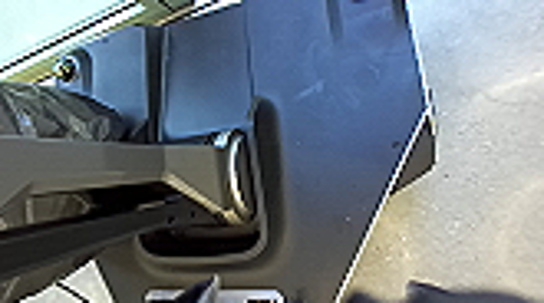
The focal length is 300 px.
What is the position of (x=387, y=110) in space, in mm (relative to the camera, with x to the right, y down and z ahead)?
(144, -52, 372)

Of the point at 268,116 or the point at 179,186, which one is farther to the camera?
the point at 268,116

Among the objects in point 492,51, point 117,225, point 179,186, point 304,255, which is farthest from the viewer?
point 492,51

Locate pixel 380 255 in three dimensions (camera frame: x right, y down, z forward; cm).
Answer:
(23.6, 22.6, 64.5)

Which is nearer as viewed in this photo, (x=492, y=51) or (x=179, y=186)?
(x=179, y=186)

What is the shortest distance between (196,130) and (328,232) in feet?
0.842

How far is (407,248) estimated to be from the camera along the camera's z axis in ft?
2.070

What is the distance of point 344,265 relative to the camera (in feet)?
1.189

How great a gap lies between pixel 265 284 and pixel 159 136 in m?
0.293

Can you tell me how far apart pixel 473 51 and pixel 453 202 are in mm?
318

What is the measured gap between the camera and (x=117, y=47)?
0.543 meters

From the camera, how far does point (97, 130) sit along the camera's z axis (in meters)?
0.395

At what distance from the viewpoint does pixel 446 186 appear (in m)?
0.617

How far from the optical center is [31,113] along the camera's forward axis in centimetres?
30.7

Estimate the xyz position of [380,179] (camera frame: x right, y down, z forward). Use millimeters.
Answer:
(133, 34, 364)

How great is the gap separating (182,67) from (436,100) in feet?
1.692

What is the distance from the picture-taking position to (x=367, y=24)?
39.2cm

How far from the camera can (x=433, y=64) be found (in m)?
0.637

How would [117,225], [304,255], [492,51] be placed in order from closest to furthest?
[117,225] < [304,255] < [492,51]

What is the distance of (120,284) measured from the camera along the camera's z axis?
0.470 metres

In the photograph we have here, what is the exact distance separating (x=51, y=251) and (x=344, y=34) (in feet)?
1.267

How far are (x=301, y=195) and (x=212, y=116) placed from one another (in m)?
0.190

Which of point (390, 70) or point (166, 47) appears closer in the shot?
point (390, 70)
